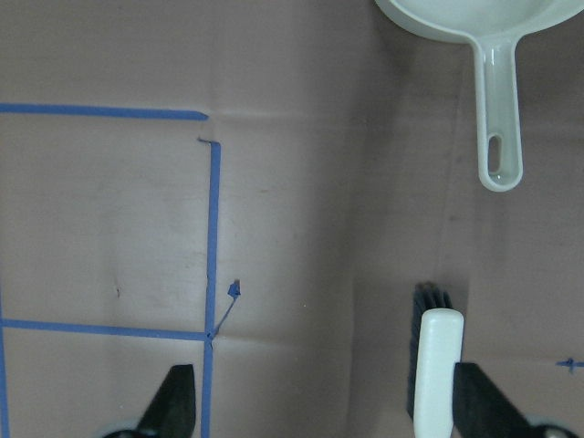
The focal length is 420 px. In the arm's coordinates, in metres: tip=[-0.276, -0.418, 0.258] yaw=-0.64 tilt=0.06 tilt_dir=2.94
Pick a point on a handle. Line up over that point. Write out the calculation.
Handle: pixel (497, 109)
Spot straight below the gripper: (322, 239)
Error right in the picture ≈ 0.142 m
Error up in the picture ≈ 0.118 m
Picture right, in the arm's axes = (cos(yaw), sin(yaw)) = (cos(-0.64), sin(-0.64)) = (0.802, -0.597)
Picture up, in the arm's axes = (-sin(yaw), cos(yaw)) = (0.597, 0.802)
Move = error right × picture right + error up × picture up = 0.142 × (0.802, -0.597) + 0.118 × (0.597, 0.802) = (0.184, 0.010) m
New position = tip + move = (-0.276, -0.418) + (0.184, 0.010) = (-0.092, -0.408) m
Length of the move = √(0.184² + 0.010²) = 0.184 m
Lined up to begin with (within 0.02 m)? 0.184 ≥ 0.02, so no
